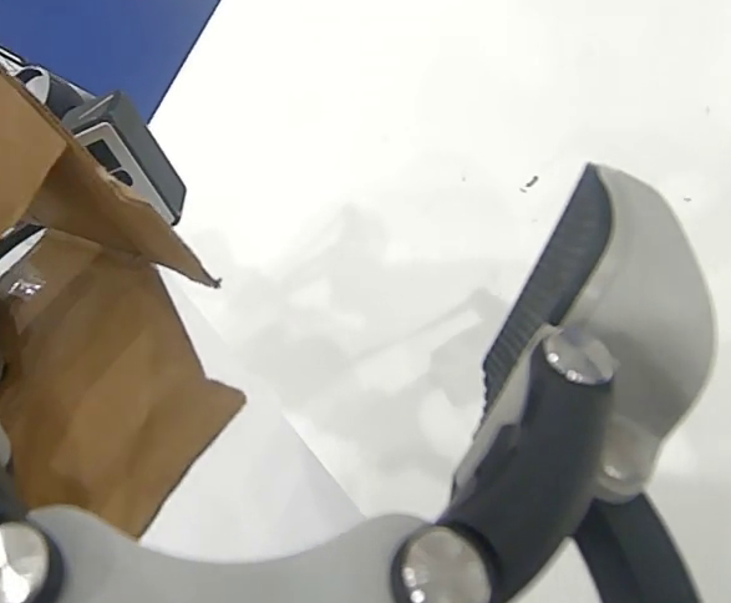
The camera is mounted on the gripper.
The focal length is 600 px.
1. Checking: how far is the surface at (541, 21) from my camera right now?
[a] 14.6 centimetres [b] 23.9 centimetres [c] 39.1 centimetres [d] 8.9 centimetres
[c] 39.1 centimetres
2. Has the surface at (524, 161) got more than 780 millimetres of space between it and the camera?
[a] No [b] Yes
[a] No
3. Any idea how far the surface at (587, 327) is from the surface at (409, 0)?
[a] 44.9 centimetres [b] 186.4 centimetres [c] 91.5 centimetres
[a] 44.9 centimetres
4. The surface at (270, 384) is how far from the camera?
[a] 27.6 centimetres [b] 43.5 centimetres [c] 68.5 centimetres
[b] 43.5 centimetres
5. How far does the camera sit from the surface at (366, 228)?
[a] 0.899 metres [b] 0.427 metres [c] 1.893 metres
[b] 0.427 metres
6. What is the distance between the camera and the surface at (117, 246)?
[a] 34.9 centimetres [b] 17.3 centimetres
[b] 17.3 centimetres
